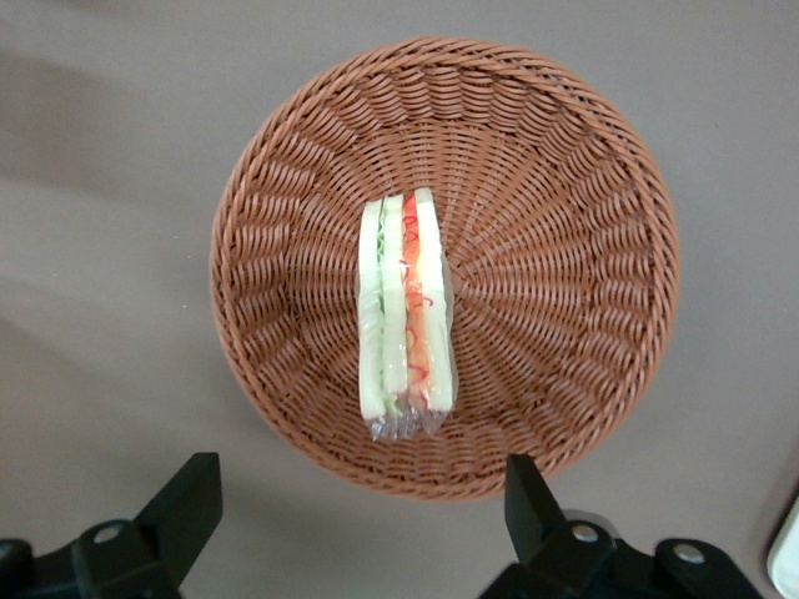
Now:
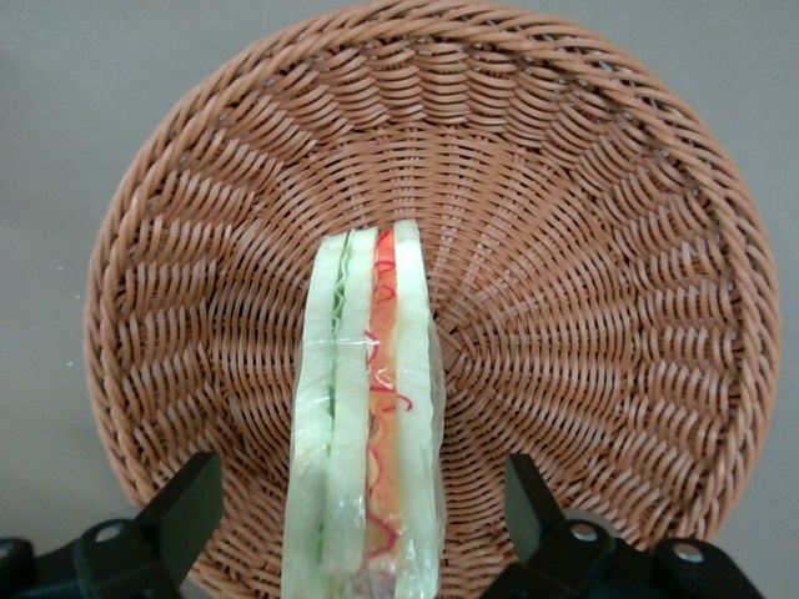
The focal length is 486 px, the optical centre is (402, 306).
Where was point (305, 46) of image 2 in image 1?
[352, 75]
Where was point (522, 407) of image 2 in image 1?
[510, 318]
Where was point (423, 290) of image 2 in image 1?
[437, 234]
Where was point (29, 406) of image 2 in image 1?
[157, 337]
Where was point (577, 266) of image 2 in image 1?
[545, 215]
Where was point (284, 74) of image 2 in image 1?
[338, 93]
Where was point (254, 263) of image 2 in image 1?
[316, 225]
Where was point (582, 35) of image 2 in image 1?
[535, 58]
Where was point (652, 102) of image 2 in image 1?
[585, 100]
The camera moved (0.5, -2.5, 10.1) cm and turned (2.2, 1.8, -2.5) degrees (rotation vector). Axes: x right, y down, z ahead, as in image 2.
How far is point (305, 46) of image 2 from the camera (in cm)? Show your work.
Match in image 1: (352, 75)
Lens distortion: small
Corrected for the turn = (352, 75) rotated by (-2.2, -1.8, 2.5) degrees = (347, 94)
Shift in y = 94 - 46 = 48 px
Pixels from centre = 94 - 306 = -212 px
Depth = (focal length * move down - pixels from centre * move ahead) / shift = (486 * (-2.5) - (-212) * 10.1) / 48 = (-1215 - (-2141.2)) / 48 = 926.2 / 48 = 19.3 cm
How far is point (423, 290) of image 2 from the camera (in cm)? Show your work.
Match in image 1: (437, 234)
Lens distortion: small
Corrected for the turn = (437, 234) rotated by (-2.2, -1.8, 2.5) degrees = (424, 254)
Shift in y = 254 - 290 = -36 px
Pixels from centre = 254 - 306 = -52 px
Depth = (focal length * move down - pixels from centre * move ahead) / shift = (486 * (-2.5) - (-52) * 10.1) / (-36) = (-1215 - (-525.2)) / (-36) = -689.8 / (-36) = 19.2 cm
